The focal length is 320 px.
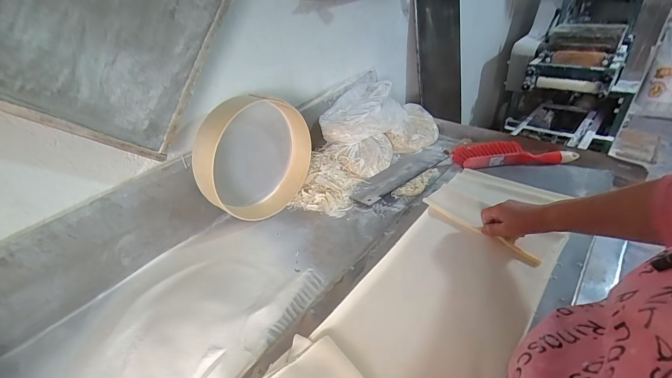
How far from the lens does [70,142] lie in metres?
0.57

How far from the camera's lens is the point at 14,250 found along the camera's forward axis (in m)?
0.56

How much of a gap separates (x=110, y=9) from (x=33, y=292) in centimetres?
53.5

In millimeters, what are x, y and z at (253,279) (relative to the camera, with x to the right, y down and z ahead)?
(-175, 193, 676)

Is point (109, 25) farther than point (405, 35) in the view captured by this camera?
No

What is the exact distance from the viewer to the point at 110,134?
22.02 inches

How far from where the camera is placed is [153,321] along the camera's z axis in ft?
1.92

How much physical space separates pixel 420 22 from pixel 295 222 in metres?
1.10

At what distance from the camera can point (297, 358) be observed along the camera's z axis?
46.1cm

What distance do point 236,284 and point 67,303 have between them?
0.34 metres

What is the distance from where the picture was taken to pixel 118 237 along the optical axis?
68.6 centimetres

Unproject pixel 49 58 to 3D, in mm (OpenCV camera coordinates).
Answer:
(-426, -195, 472)

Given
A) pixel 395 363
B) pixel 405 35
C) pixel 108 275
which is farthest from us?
pixel 405 35

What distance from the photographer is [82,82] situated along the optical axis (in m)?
0.51

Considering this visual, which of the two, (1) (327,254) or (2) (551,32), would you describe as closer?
(1) (327,254)

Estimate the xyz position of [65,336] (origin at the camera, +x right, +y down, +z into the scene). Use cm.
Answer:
(-52.5, 28.5, 61.5)

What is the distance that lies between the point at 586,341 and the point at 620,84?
2.16m

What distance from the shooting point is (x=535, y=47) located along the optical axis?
1976 millimetres

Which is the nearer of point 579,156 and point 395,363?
point 395,363

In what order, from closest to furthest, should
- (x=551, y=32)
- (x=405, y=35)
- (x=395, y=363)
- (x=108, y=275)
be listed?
(x=395, y=363) → (x=108, y=275) → (x=405, y=35) → (x=551, y=32)

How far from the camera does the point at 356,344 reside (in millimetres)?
478

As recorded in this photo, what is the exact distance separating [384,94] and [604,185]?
0.70 metres

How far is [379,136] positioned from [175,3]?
2.171 feet
